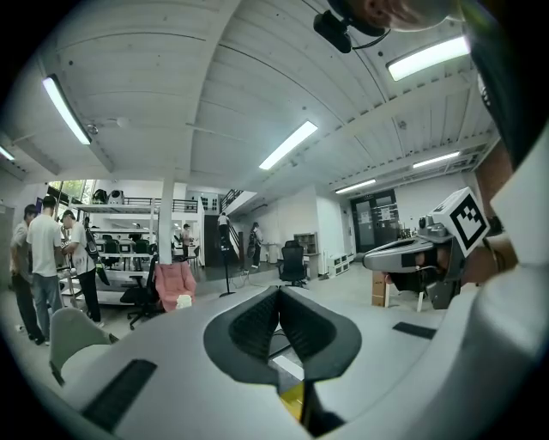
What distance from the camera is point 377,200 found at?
437.0 cm

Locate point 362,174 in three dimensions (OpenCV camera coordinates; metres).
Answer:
(2.436, -1.355, 3.260)

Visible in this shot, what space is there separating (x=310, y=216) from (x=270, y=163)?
7.484 ft

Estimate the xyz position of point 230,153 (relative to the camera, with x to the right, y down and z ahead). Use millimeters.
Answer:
(-928, -1328, 2274)

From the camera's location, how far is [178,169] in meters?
2.449

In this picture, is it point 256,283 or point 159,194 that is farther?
point 159,194

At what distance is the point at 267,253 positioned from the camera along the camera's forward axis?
4900mm

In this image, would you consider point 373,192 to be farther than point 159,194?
No

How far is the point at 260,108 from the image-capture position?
1.393m

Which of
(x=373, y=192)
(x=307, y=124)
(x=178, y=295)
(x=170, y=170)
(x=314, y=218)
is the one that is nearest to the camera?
(x=307, y=124)

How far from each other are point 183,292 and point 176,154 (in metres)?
2.491

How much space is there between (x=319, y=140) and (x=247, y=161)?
1.530 meters

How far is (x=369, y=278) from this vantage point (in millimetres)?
2843

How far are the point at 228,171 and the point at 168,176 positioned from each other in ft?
4.591

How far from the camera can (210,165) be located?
8.433 feet

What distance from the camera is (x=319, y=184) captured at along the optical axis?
13.038 ft

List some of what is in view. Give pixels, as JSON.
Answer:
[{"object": "yellow box", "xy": [294, 400]}]

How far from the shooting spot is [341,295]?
2257 mm
